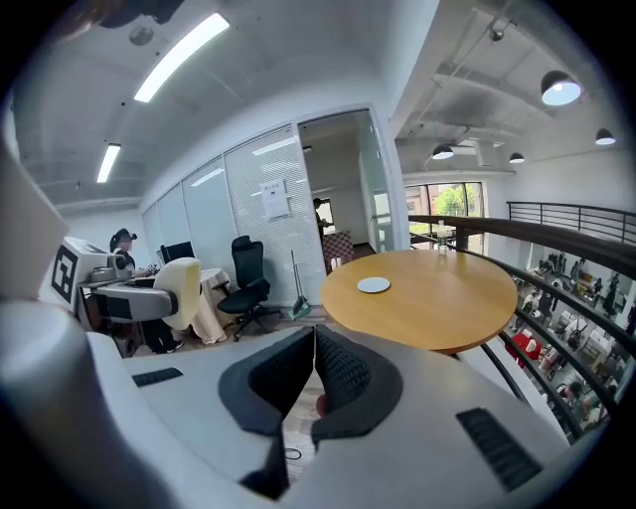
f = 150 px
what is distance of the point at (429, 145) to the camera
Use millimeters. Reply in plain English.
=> The point at (429, 145) appears at a camera distance of 3322 millimeters.
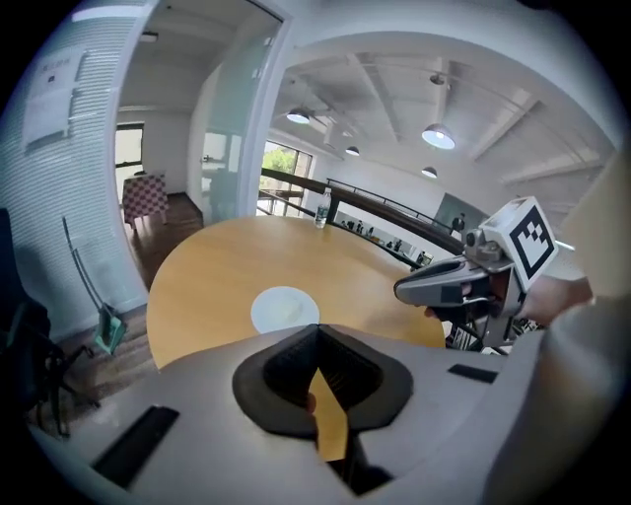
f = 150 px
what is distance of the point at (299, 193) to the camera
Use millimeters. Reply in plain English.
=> The point at (299, 193) appears at a camera distance of 6015 millimeters.
